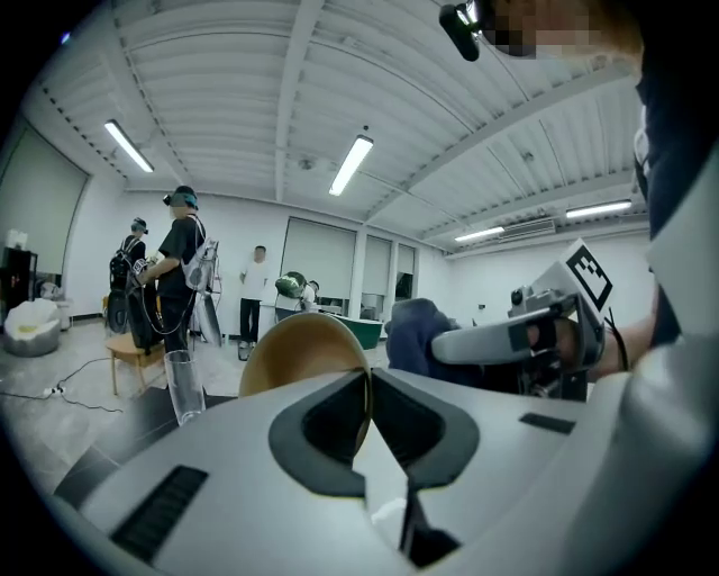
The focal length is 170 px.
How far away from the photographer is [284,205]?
10.387ft

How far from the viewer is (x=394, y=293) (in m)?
4.255

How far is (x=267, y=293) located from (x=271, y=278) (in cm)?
28.6

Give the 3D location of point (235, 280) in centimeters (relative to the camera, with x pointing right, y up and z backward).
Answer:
(-228.1, 11.5, -265.5)

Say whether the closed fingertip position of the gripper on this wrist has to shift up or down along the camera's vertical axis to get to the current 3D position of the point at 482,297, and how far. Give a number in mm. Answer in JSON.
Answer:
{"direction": "down", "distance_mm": 235}

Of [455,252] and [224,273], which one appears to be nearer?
[224,273]

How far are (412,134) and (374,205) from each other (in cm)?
178.5

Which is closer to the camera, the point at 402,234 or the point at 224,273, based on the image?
the point at 224,273

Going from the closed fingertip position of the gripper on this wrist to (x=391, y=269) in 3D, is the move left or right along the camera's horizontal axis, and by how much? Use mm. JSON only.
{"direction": "right", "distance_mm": 754}

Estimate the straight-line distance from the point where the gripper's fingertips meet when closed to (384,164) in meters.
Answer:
2.714

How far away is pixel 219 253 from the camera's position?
8.262 feet

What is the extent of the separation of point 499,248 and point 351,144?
395.5 centimetres

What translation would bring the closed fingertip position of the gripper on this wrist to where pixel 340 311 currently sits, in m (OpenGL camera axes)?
(-0.479, -0.493, -3.697)

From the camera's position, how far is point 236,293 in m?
2.653

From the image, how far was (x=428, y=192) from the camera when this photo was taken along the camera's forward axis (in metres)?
2.624

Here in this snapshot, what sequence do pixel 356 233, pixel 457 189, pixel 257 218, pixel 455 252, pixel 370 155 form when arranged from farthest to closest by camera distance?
pixel 455 252 → pixel 356 233 → pixel 257 218 → pixel 457 189 → pixel 370 155

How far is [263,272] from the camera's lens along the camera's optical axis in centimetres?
282.8

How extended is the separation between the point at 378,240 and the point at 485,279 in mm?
3102

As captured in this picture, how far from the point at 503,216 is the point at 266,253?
4.555 meters

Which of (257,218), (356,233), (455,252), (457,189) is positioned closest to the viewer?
(457,189)

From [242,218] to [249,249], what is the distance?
2.079ft

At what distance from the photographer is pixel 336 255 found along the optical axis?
374.5 centimetres

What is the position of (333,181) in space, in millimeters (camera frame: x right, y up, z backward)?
(-395, 1456, -2109)

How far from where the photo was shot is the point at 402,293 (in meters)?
4.534

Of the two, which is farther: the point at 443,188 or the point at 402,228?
the point at 402,228

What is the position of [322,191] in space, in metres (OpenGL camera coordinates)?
(-0.726, 1.788, -2.901)

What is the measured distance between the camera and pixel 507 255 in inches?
136.12
